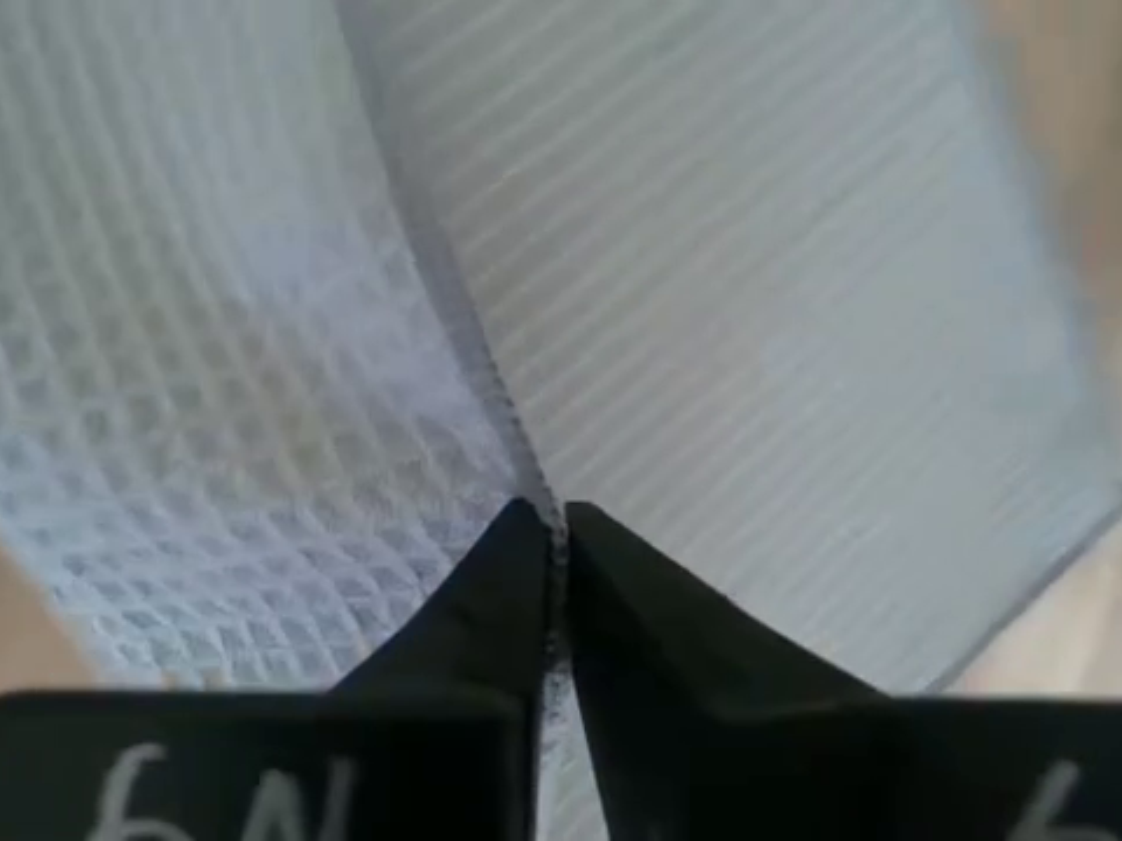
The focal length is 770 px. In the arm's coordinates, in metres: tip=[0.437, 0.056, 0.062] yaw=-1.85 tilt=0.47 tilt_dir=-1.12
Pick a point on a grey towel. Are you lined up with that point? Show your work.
Grey towel: at (501, 468)
Where the gripper would land: (414, 489)
Gap right in the image ≈ 0.021 m
Gap up in the image ≈ 0.004 m
Image right, in the arm's axes = (cos(yaw), sin(yaw)) = (cos(-1.85), sin(-1.85)) = (-0.276, -0.961)
Image up, in the arm's axes = (-sin(yaw), cos(yaw)) = (0.961, -0.276)
Move = gap right * image right + gap up * image up = 0.021 * (-0.276, -0.961) + 0.004 * (0.961, -0.276) = (-0.002, -0.021) m
New position = tip + move = (0.437, 0.056) + (-0.002, -0.021) = (0.435, 0.035) m
Length of the move = sqrt((-0.002)^2 + (-0.021)^2) = 0.021 m
Lined up (within 0.02 m)? 0.021 >= 0.02, so no
